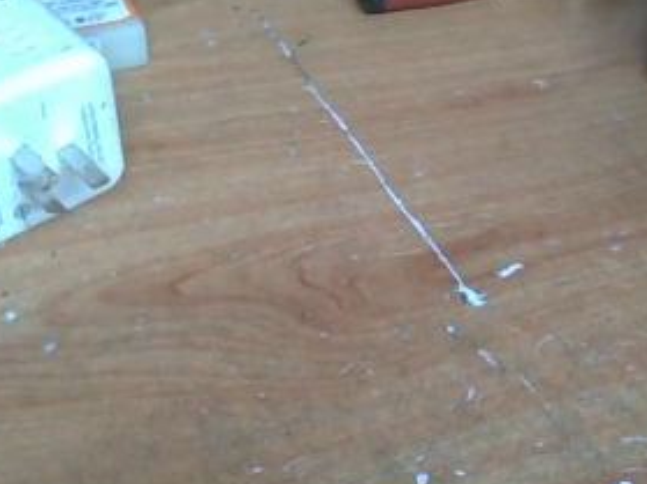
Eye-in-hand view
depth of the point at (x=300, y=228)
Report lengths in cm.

Somewhere near 31.2cm.

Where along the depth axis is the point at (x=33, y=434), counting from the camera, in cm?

Close to 25.5cm.

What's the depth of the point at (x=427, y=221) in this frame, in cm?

The camera is 31.8cm from the point at (x=427, y=221).

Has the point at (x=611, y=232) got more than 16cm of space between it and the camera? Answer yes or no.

Yes

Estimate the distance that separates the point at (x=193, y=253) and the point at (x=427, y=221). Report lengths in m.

0.081m

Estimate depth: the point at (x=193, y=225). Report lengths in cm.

About 31.0cm.

